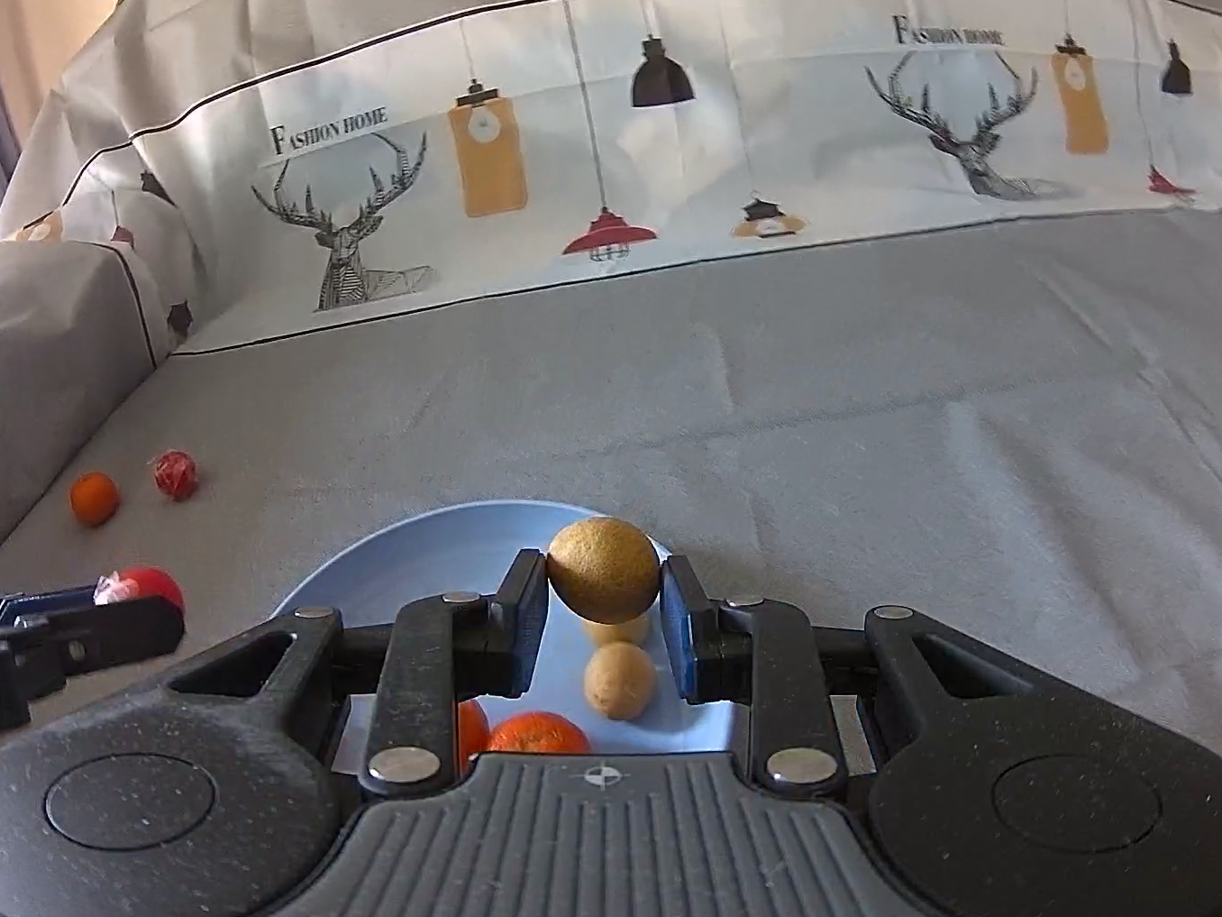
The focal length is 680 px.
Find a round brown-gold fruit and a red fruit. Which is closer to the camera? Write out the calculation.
Round brown-gold fruit: pixel (603, 569), depth ≈ 12.7 cm
Red fruit: pixel (138, 581), depth ≈ 17.0 cm
Compare the depths: 12.7 < 17.0
Answer: round brown-gold fruit
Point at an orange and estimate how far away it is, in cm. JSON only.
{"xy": [538, 731], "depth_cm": 20.5}
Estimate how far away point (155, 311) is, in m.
0.535
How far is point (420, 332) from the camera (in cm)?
52.0
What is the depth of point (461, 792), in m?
0.054
